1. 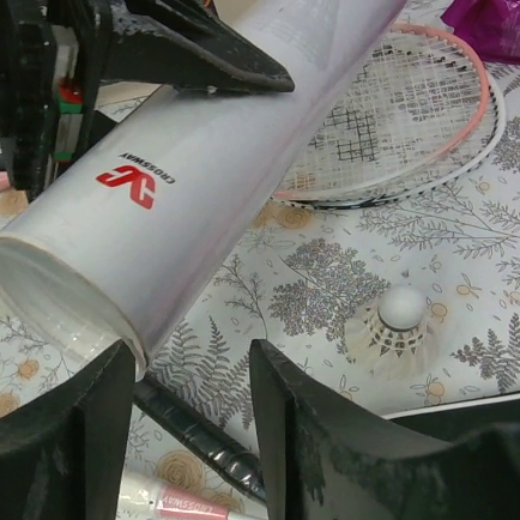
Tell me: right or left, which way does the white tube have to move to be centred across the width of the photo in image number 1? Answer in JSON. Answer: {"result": "right"}
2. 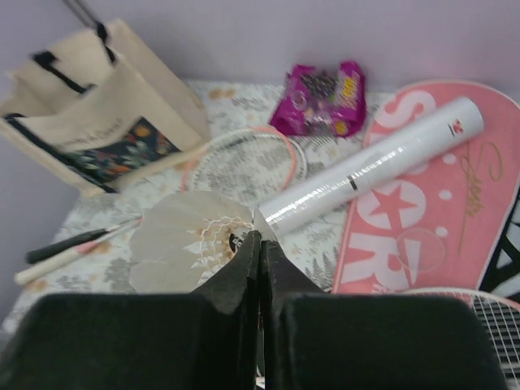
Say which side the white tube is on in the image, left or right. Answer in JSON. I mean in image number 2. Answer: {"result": "right"}
